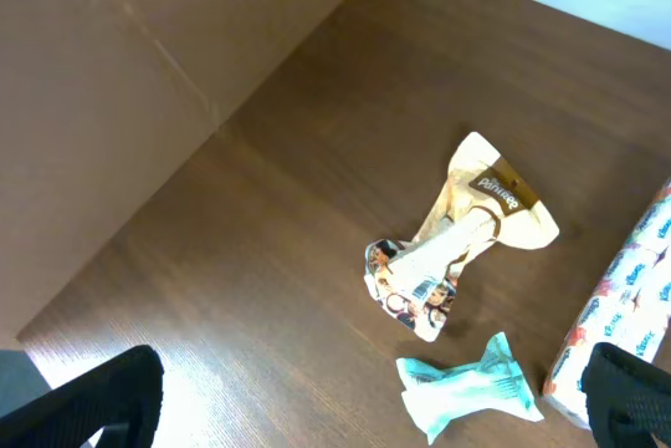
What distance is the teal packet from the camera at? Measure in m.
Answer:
About 0.362 meters.
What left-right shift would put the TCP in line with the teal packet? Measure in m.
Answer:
0.087 meters to the right.
